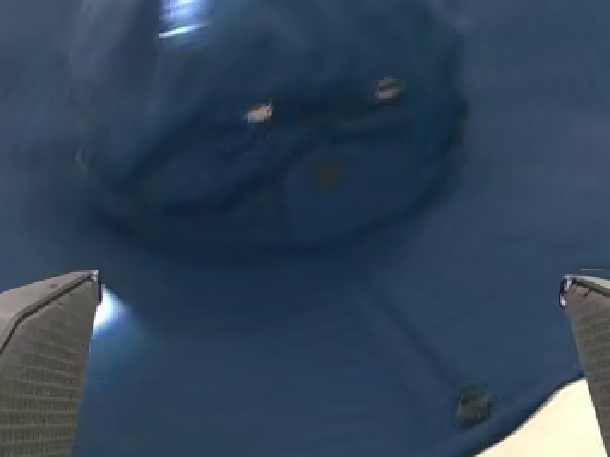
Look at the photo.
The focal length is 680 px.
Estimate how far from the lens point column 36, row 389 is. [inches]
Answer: 3.0 in
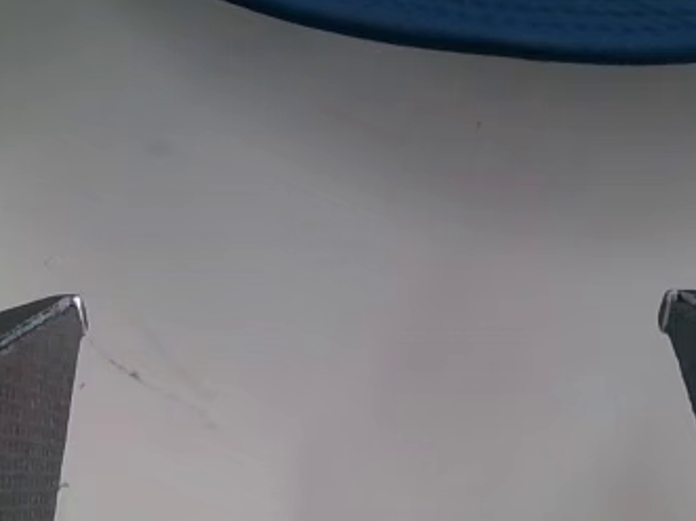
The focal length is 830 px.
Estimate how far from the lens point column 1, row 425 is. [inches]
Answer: 2.8 in
